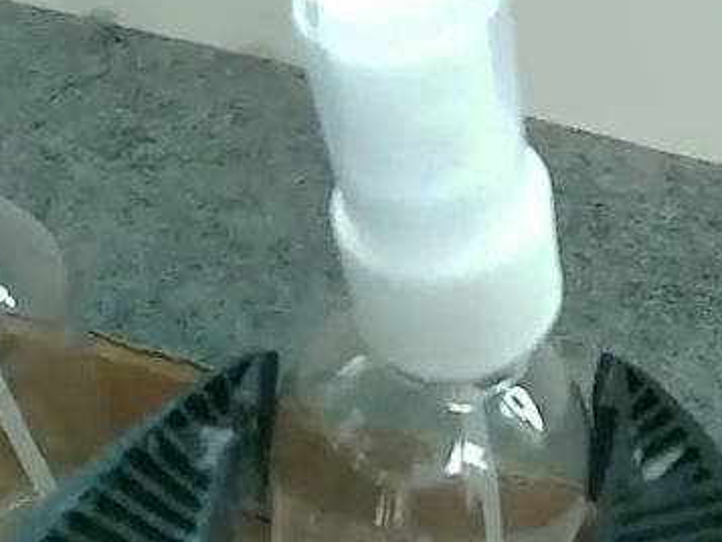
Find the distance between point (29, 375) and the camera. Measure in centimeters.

13.8

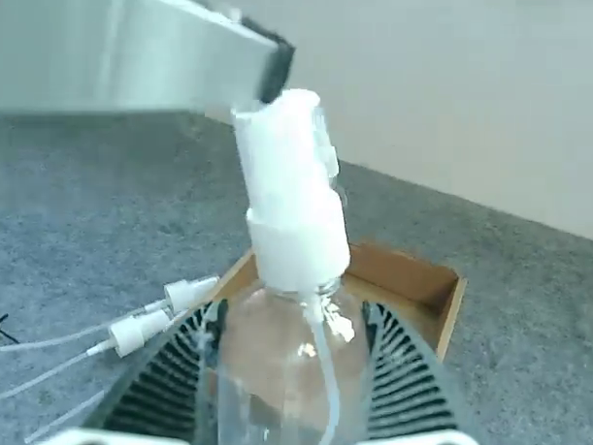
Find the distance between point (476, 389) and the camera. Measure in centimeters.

29.4

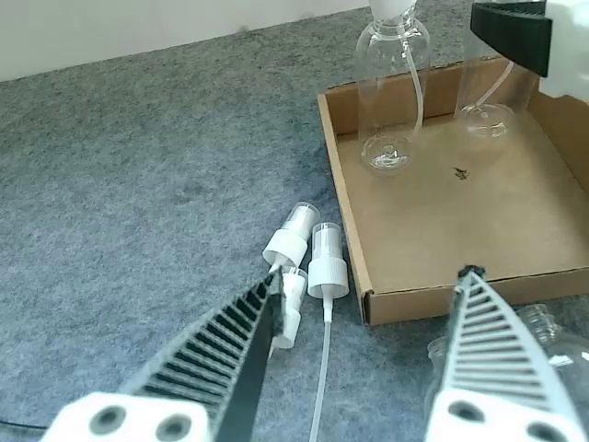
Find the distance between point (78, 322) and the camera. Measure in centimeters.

25.6

